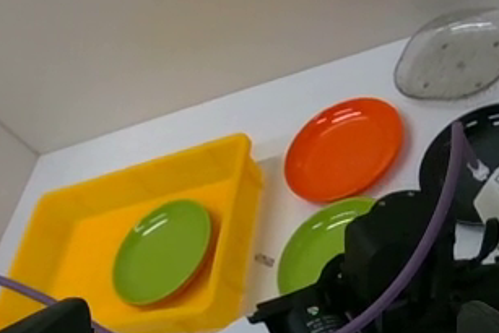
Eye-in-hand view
the way the green plate at x=163, y=252 has to move sideways to be horizontally centred in the shot: right.
In image terms, the vertical direction the green plate at x=163, y=252 must move to reach the orange plate at x=348, y=147 is up.
The orange plate at x=348, y=147, as compared with the green plate at x=163, y=252, is found further to the right in the image.
